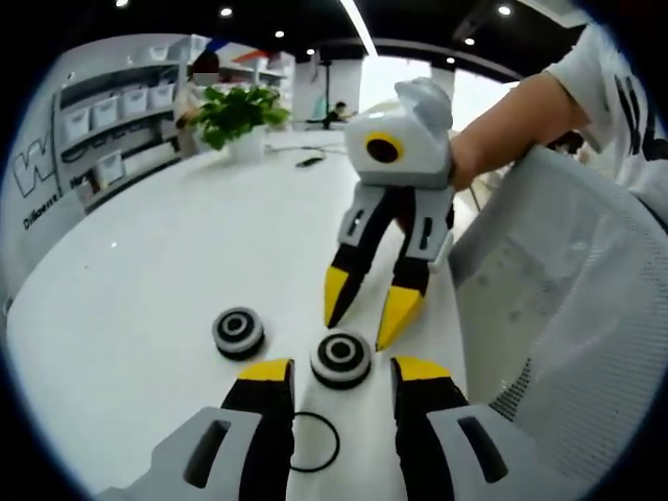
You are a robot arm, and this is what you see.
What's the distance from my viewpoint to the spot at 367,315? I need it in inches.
7.5 in.
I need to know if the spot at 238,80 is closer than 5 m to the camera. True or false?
True.
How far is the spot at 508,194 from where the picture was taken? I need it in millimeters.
200 mm.
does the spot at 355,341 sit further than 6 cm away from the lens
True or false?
True.
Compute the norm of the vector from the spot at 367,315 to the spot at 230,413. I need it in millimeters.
147 mm.
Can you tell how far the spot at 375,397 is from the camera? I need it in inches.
5.1 in.
